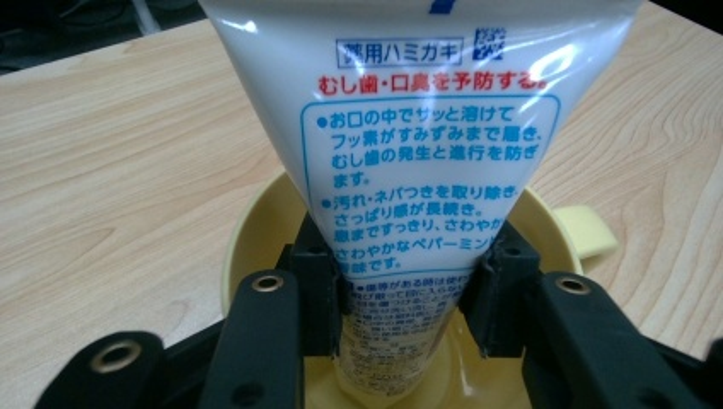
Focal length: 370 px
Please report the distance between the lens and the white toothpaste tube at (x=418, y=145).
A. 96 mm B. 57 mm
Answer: B
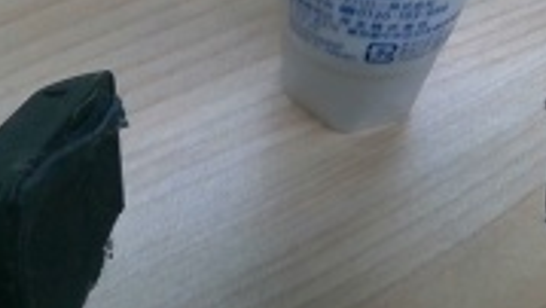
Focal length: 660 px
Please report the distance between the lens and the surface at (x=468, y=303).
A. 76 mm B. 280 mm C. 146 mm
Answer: C
